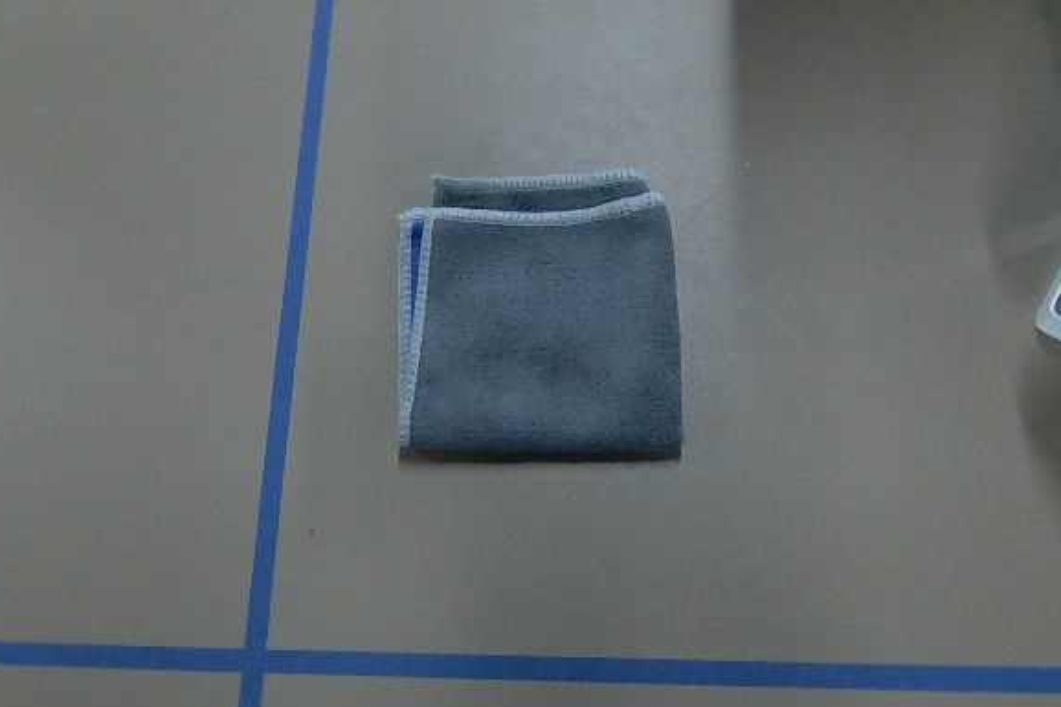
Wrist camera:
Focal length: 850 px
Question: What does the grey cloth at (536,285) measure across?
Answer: 126 mm

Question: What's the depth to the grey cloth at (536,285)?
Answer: 391 mm

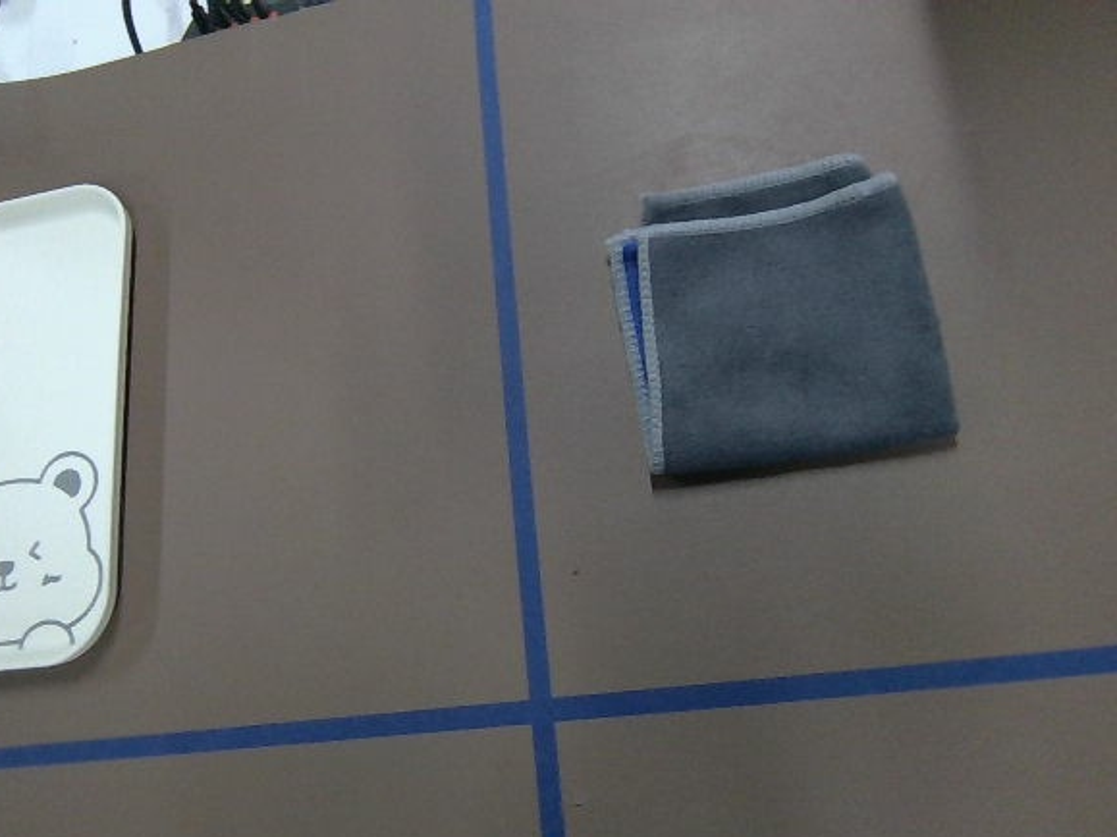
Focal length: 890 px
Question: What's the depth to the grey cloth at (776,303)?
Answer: 389 mm

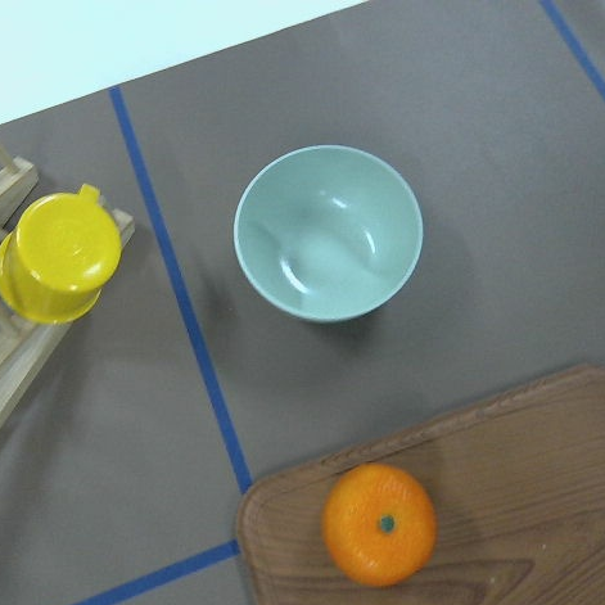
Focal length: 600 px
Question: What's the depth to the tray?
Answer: 409 mm

